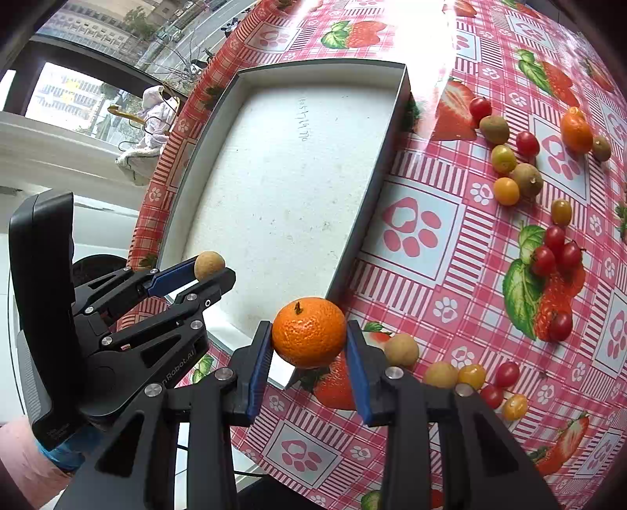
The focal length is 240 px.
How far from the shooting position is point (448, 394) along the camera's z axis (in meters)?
0.065

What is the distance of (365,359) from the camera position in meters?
0.087

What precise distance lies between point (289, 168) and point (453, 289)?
176 millimetres

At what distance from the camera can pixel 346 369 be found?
0.183m

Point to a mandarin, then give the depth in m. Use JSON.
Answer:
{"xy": [308, 332], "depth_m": 0.102}

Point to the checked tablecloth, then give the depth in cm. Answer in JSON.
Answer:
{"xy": [451, 275], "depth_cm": 15.2}

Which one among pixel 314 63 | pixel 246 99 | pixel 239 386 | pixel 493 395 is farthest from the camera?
pixel 246 99

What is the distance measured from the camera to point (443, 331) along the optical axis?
0.498ft

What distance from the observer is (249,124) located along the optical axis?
243mm

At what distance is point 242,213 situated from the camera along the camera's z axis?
9.21 inches

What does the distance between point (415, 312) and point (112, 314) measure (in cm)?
22.3

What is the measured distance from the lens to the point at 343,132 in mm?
191

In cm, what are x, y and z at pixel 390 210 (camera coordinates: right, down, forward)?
(6.4, -4.4, 17.4)

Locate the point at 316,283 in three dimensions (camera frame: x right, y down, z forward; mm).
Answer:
(7, 13, 196)

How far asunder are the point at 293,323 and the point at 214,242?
181mm

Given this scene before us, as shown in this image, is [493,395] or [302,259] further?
[302,259]

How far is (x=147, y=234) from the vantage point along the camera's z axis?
0.835 feet

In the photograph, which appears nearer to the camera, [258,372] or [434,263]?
[258,372]

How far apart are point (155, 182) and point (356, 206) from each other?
0.771 ft
